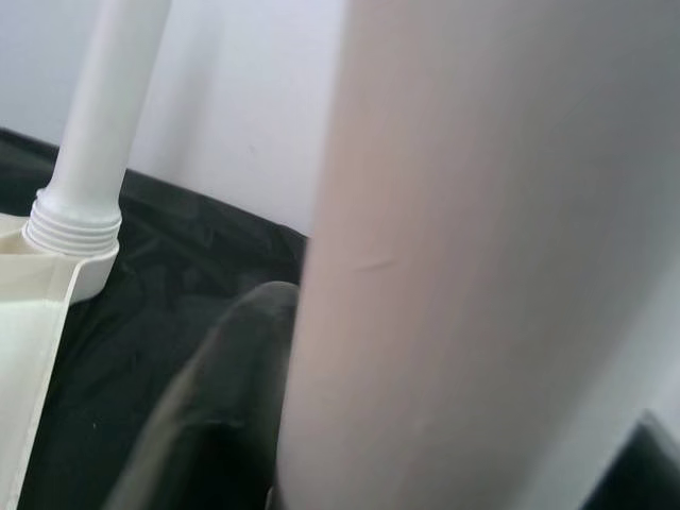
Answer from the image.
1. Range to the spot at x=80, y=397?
20.1cm
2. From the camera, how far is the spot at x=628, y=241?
5.2cm
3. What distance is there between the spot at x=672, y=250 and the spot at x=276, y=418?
5.7cm
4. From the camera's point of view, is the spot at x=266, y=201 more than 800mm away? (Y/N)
N
